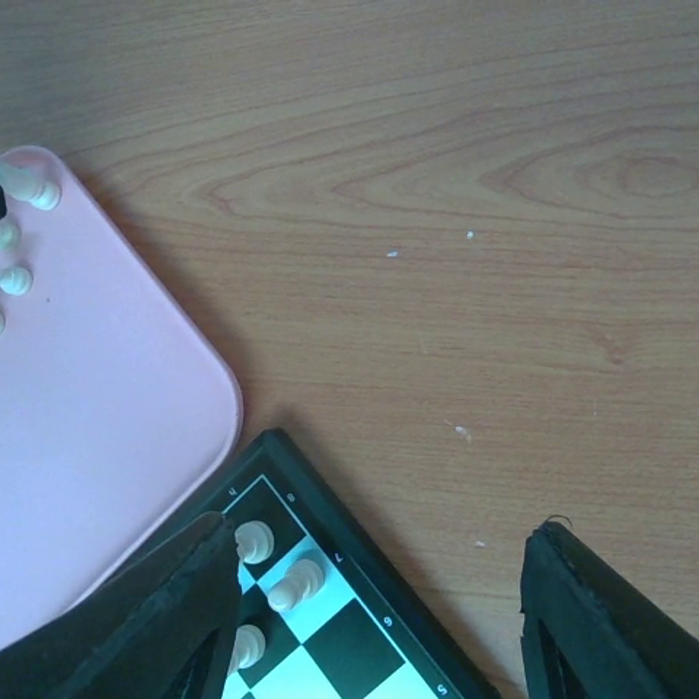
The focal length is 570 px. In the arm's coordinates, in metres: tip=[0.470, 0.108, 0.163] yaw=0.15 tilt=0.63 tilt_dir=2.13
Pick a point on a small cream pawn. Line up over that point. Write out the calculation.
Small cream pawn: pixel (15, 280)
Spot straight below the gripper: (487, 473)
Offset right in the image ≈ -0.252 m
Offset up in the image ≈ 0.096 m
Image right, in the arm's axes = (cos(yaw), sin(yaw)) = (cos(0.15), sin(0.15)) = (0.989, 0.149)
Image up, in the arm's axes = (-sin(yaw), cos(yaw)) = (-0.149, 0.989)
Move = offset right × image right + offset up × image up = -0.252 × (0.989, 0.149) + 0.096 × (-0.149, 0.989) = (-0.264, 0.057) m
Target = tip + move = (0.470, 0.108) + (-0.264, 0.057) = (0.206, 0.165) m
Length of the move = √((-0.264)² + 0.057²) = 0.270 m
Lined up before moving (within 0.02 m)? 0.270 ≥ 0.02, so no
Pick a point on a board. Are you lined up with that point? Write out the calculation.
Board: pixel (364, 640)
Spot straight below the gripper: (487, 473)
Offset right in the image ≈ -0.048 m
Offset up in the image ≈ -0.067 m
Image right, in the arm's axes = (cos(yaw), sin(yaw)) = (cos(0.15), sin(0.15)) = (0.989, 0.149)
Image up, in the arm's axes = (-sin(yaw), cos(yaw)) = (-0.149, 0.989)
Move = offset right × image right + offset up × image up = -0.048 × (0.989, 0.149) + (-0.067) × (-0.149, 0.989) = (-0.037, -0.073) m
Target = tip + move = (0.470, 0.108) + (-0.037, -0.073) = (0.433, 0.035) m
Length of the move = √((-0.037)² + (-0.073)²) = 0.082 m
Lined up (within 0.02 m)? 0.082 ≥ 0.02, so no
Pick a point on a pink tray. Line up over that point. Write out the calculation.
Pink tray: pixel (79, 423)
Spot straight below the gripper: (487, 473)
Offset right in the image ≈ -0.209 m
Offset up in the image ≈ 0.018 m
Image right, in the arm's axes = (cos(yaw), sin(yaw)) = (cos(0.15), sin(0.15)) = (0.989, 0.149)
Image up, in the arm's axes = (-sin(yaw), cos(yaw)) = (-0.149, 0.989)
Move = offset right × image right + offset up × image up = -0.209 × (0.989, 0.149) + 0.018 × (-0.149, 0.989) = (-0.209, -0.013) m
Target = tip + move = (0.470, 0.108) + (-0.209, -0.013) = (0.261, 0.095) m
Length of the move = √((-0.209)² + (-0.013)²) = 0.209 m
Lined up before moving (within 0.02 m)? 0.209 ≥ 0.02, so no
